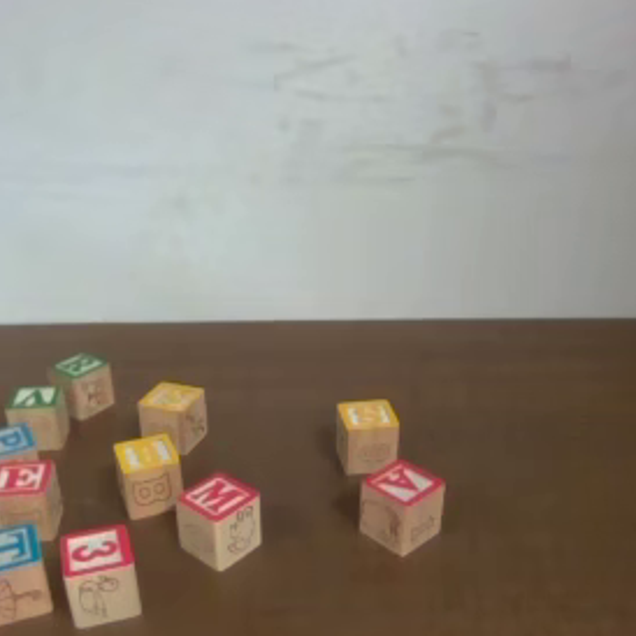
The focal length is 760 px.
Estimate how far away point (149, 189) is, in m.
0.58
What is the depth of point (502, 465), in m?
0.43
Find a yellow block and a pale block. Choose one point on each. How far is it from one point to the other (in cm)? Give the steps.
Yellow block: at (147, 451), depth ≈ 40.2 cm
Pale block: at (400, 490), depth ≈ 36.5 cm
Gap across the image ≈ 12.9 cm
Depth gap = 40.2 − 36.5 = 3.7 cm
Straight-line distance = √(gap across the image² + depth gap²) = √(12.9² + 3.7²) = 13.4 cm
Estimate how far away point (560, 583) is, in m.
0.35
